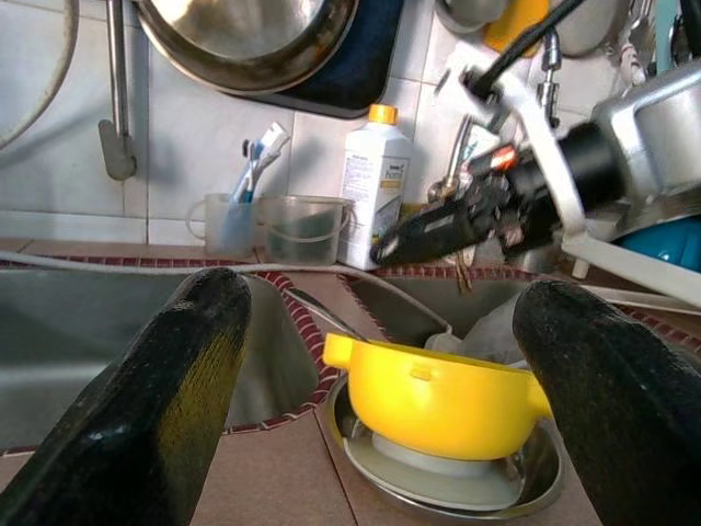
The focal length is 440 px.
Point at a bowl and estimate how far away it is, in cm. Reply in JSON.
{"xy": [449, 406], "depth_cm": 21.4}
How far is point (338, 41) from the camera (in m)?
0.560
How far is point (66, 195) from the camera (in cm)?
57.6
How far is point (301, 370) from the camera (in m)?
0.430
